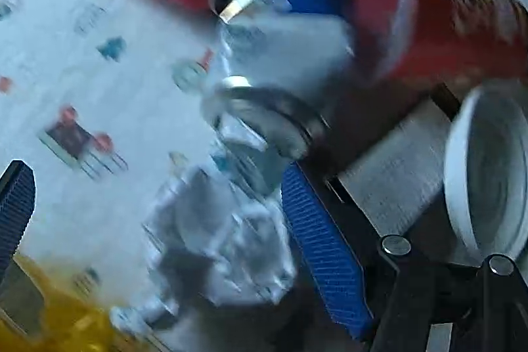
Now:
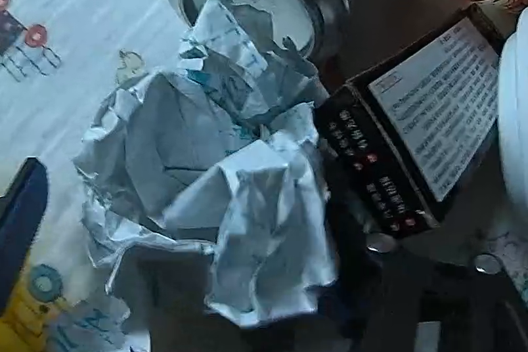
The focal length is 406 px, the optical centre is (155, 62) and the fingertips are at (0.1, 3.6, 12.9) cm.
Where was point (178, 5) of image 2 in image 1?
[210, 121]
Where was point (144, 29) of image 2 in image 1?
[184, 134]
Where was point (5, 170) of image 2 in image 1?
[95, 248]
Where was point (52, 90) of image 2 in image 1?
[123, 187]
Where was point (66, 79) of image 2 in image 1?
[132, 178]
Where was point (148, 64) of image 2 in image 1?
[189, 160]
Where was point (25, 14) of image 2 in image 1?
[91, 125]
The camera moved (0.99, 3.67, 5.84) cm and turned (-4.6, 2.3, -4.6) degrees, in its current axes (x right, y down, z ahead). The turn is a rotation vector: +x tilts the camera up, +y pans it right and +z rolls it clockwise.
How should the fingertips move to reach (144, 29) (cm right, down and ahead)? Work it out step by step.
In image 1: (184, 134)
Lens distortion: small
Without the rotation = (184, 134) rotated by (4.6, -2.3, 4.6) degrees = (163, 102)
Parallax in y = 102 − 29 = 73 px
Pixels from centre = 102 − 62 = 40 px
Depth = (focal length × move down − pixels from centre × move ahead) / parallax = (406 × 3.67 − 40 × 5.84) / 73 = (1490.02 − 233.6) / 73 = 1256.42 / 73 = 17.2 cm
Right of the camera = (x − centre x) × depth / focal length = (144 − 155) × 17.2 / 406 = -0.5 cm
Down from the camera = (y − centre y) × depth / focal length = (29 − 62) × 17.2 / 406 = -1.4 cm
Offset = (right, down, depth) − fingertips = (-0.5, -1.4, 17.2) − (0.1, 3.6, 12.9) = (-0.6, -5.0, 4.3) cm
Would the fingertips close on that exact spot? no
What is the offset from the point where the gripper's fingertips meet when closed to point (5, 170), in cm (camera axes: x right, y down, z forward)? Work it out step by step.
In image 1: (95, 248)
Lens distortion: large, but it has little effect on this depth
Without the rotation = (95, 248) rotated by (4.6, -2.3, 4.6) degrees = (67, 205)
Parallax in x = 67 − 5 = 62 px
Pixels from centre = 67 − 155 = -88 px
Depth = (focal length × move right − pixels from centre × move ahead) / parallax = (406 × 0.99 − (-88) × 5.84) / 62 = (401.94 − (-513.92)) / 62 = 915.86 / 62 = 14.8 cm
Right of the camera ≈ -5.9 cm
Down from the camera ≈ 4.3 cm
Offset = (right, down, depth) − fingertips = (-5.9, 4.3, 14.8) − (0.1, 3.6, 12.9) = (-6.0, 0.7, 1.9) cm
Would the fingertips close on that exact spot? no
